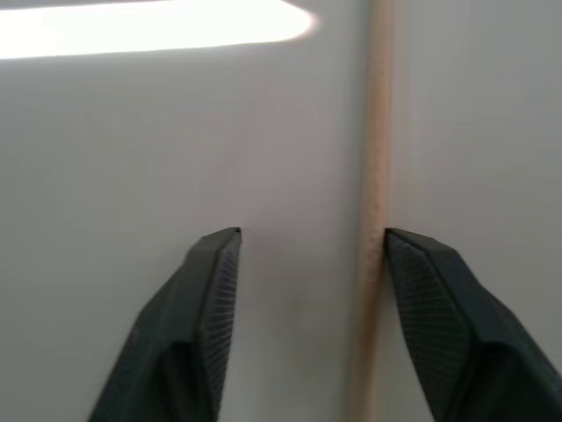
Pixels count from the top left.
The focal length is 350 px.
depth of the wooden chopstick seen at (375,176)
=> Its depth is about 102mm.
quick q: the spot at pixel (321,61) farther from cam than the spot at pixel (396,259)? Reply YES or NO.
=> YES
Can you tell how far the spot at pixel (353,261) is from the camera?
=> Roughly 101mm from the viewpoint.
